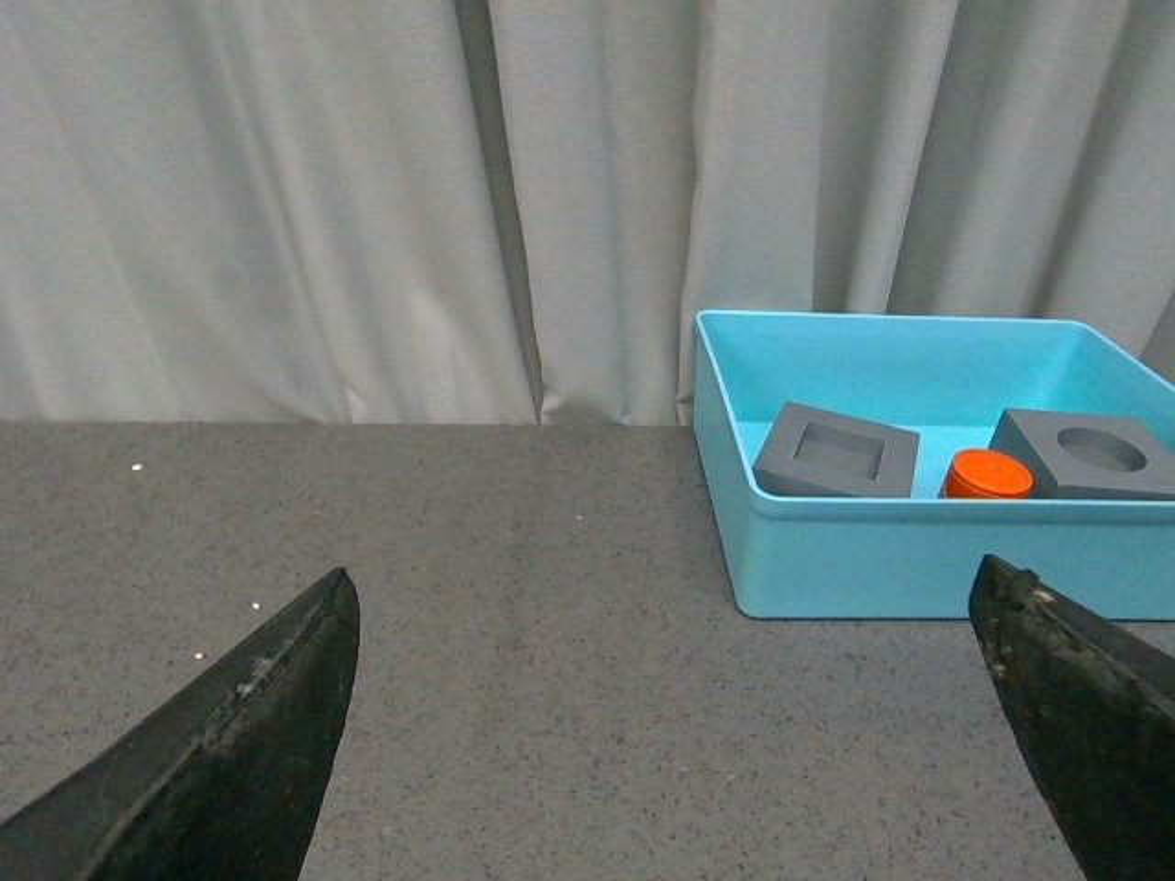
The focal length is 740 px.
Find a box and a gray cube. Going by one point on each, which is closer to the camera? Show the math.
Box: at (801, 569), depth ≈ 41.8 cm
Gray cube: at (817, 450), depth ≈ 47.2 cm
Compare the depths: 41.8 < 47.2
Closer: box
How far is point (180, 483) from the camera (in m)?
0.550
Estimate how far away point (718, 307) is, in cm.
57.6
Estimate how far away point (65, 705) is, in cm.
38.7
